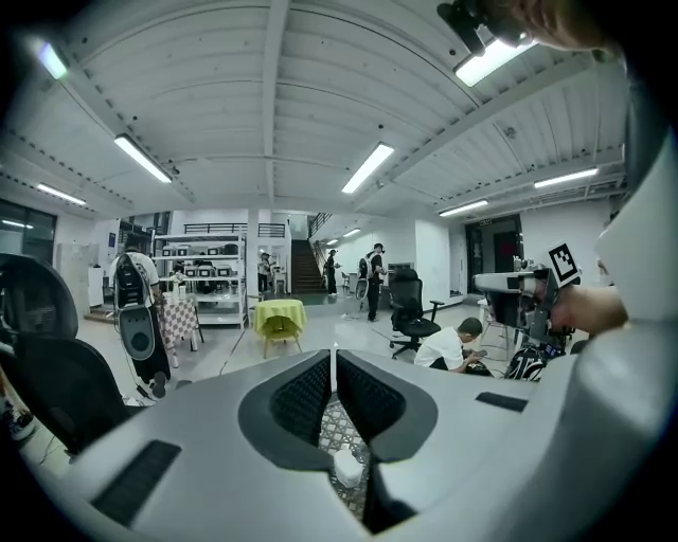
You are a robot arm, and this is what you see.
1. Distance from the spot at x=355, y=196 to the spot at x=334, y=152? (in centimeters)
Approximately 158 centimeters.
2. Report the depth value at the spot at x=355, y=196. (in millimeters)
That's 3553 millimeters.
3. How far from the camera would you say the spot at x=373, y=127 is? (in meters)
1.54 meters.
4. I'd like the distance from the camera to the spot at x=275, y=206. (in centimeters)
It's 345 centimeters away.
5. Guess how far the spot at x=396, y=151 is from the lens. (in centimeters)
Somewhere near 196 centimeters.
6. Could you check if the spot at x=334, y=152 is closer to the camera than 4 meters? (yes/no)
yes
